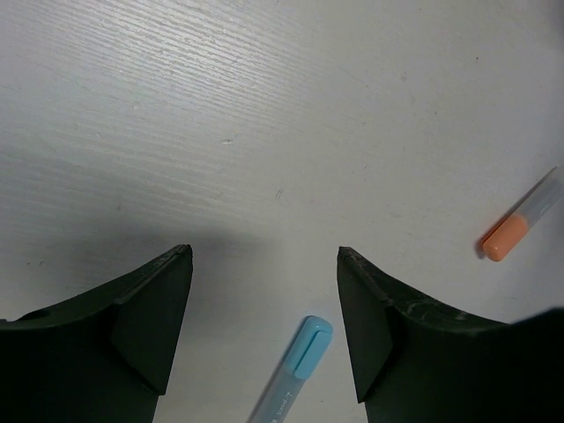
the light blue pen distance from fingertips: 14 centimeters
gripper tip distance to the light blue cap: 14 centimeters
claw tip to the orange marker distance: 28 centimeters
